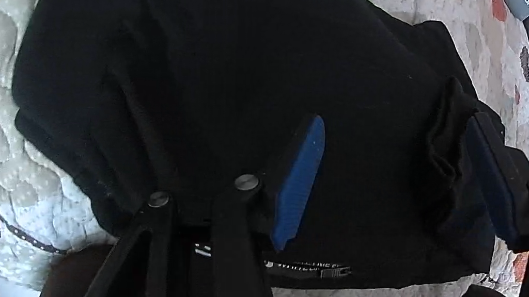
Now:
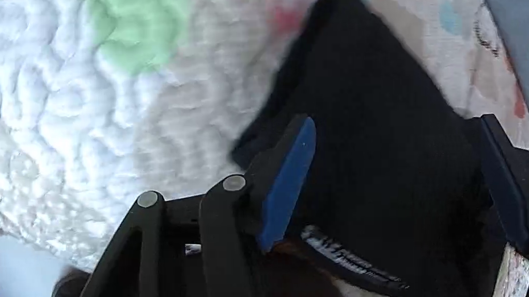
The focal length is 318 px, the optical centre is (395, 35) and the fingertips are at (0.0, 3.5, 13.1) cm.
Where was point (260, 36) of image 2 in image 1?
out of view
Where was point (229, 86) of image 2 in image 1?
[12, 31]
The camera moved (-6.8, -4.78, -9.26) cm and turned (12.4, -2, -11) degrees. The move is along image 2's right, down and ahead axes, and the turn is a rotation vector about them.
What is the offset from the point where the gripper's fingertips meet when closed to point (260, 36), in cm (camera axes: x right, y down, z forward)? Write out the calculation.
Match in image 1: out of view, so can't triangulate
Depth by eye ≈ 18.0 cm
Right of the camera ≈ -8.2 cm
Down from the camera ≈ 0.1 cm
Offset = (right, down, depth) - fingertips = (-8.2, 0.1, 18.0) - (0.0, 3.5, 13.1) = (-8.2, -3.4, 4.9) cm
Between the fingers? no
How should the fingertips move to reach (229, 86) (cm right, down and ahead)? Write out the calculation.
Match in image 1: (12, 31)
Lens distortion: too large to triangulate
Depth by eye ≈ 15.6 cm
Right of the camera ≈ -9.2 cm
Down from the camera ≈ 2.8 cm
Offset = (right, down, depth) - fingertips = (-9.2, 2.8, 15.6) - (0.0, 3.5, 13.1) = (-9.2, -0.7, 2.5) cm
Between the fingers? no
